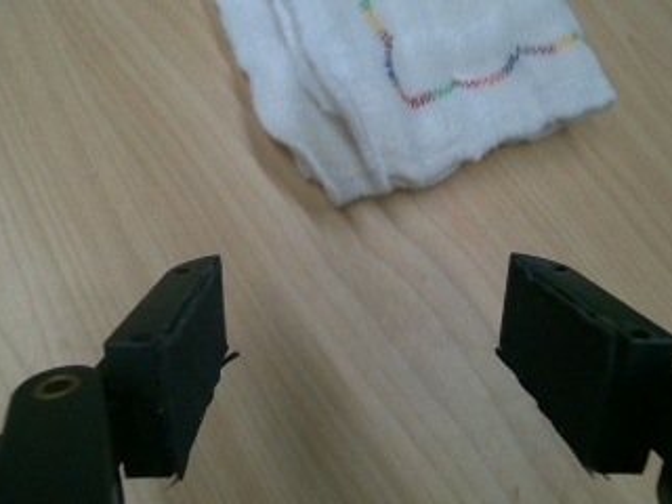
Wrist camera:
Q1. Looking at this photo, is the surface at (614, 53) or the cloth at (427, 85) farther from where the picture was taken? Reply in plain English.
A1. My answer is the surface at (614, 53).

Q2. what is distance of the surface at (179, 51) to the camera
Reply in plain English.
A2. Approximately 6.9 in.

Q3. Figure out whether the surface at (439, 479) or the surface at (463, 202) is nearer the camera. Reply in plain English.
A3. Going with the surface at (439, 479).

Q4. When you look at this photo, can you tell me which of the two, the surface at (269, 49) or the surface at (61, 355), is positioned farther away from the camera that took it? Reply in plain English.
A4. That would be the surface at (269, 49).

Q5. how far is the cloth at (427, 85) from the surface at (179, 51) in real life
Reply in plain English.
A5. About 3.9 in.

Q6. Let me know the depth of the surface at (225, 240). Reply in plain English.
A6. It's 6.1 in away.

Q7. Estimate how far the surface at (439, 479) lies from the surface at (463, 202) in the physical scene. Reply in plain English.
A7. It comes to 3.9 in.

